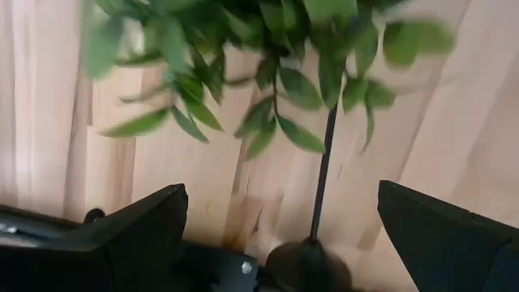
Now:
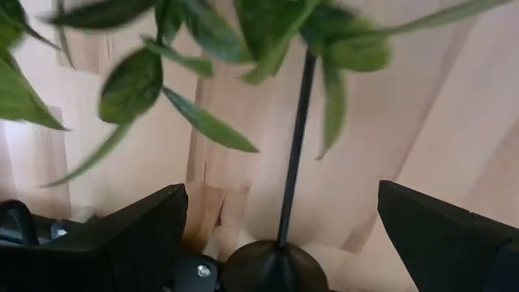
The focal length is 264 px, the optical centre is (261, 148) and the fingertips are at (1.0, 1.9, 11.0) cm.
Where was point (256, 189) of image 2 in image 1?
[288, 200]
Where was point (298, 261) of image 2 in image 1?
[328, 255]
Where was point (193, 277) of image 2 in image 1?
[238, 274]
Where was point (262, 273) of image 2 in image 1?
[298, 264]
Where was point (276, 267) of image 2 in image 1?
[310, 259]
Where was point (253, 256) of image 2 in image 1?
[290, 250]
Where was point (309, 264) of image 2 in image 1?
[336, 259]
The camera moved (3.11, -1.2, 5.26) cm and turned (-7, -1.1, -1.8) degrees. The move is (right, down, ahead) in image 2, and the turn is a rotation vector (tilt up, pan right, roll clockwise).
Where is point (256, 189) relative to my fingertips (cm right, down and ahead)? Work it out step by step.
In image 1: (288, 200)
Lens distortion: small
Without the rotation = (288, 200) rotated by (7, 1.1, 1.8) degrees = (292, 168)
Disparity in x = 292 - 256 = 36 px
Pixels from centre = 292 - 261 = 31 px
Depth = (focal length × move right - pixels from centre × move ahead) / disparity = (264 × 3.11 - 31 × 5.26) / 36 = (821.04 - 163.06) / 36 = 657.98 / 36 = 18.3 cm
Right of the camera = (x - centre x) × depth / focal length = (256 - 261) × 18.3 / 264 = -0.3 cm
Down from the camera = (y - centre y) × depth / focal length = (189 - 148) × 18.3 / 264 = 2.8 cm
Offset = (right, down, depth) - fingertips = (-0.3, 2.8, 18.3) - (1.0, 1.9, 11.0) = (-1.3, 0.9, 7.3) cm
Would closing now pinch that exact spot? no
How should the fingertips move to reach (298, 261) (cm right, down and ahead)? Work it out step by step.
In image 1: (328, 255)
Lens distortion: small
Without the rotation = (328, 255) rotated by (7, 1.1, 1.8) degrees = (328, 221)
Disparity in y = 221 - 261 = -40 px
Pixels from centre = 221 - 148 = 73 px
Depth = (focal length × move down - pixels from centre × move ahead) / disparity = (264 × (-1.2) - 73 × 5.26) / (-40) = (-316.8 - 383.98) / (-40) = -700.78 / (-40) = 17.5 cm
Right of the camera = (x - centre x) × depth / focal length = (298 - 261) × 17.5 / 264 = 2.5 cm
Down from the camera = (y - centre y) × depth / focal length = (261 - 148) × 17.5 / 264 = 7.5 cm
Offset = (right, down, depth) - fingertips = (2.5, 7.5, 17.5) - (1.0, 1.9, 11.0) = (1.5, 5.6, 6.5) cm
Would closing now pinch that exact spot? no
